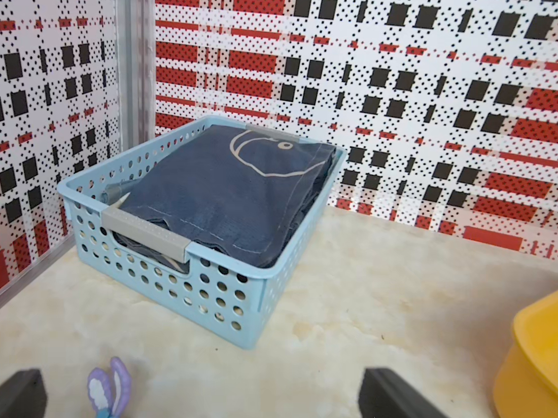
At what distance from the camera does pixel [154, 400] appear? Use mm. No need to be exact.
approximately 225 mm
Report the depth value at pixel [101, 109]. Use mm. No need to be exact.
approximately 419 mm
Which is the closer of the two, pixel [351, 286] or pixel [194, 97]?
pixel [351, 286]
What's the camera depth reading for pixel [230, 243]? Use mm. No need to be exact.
approximately 280 mm
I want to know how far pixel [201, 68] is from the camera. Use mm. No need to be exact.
approximately 475 mm
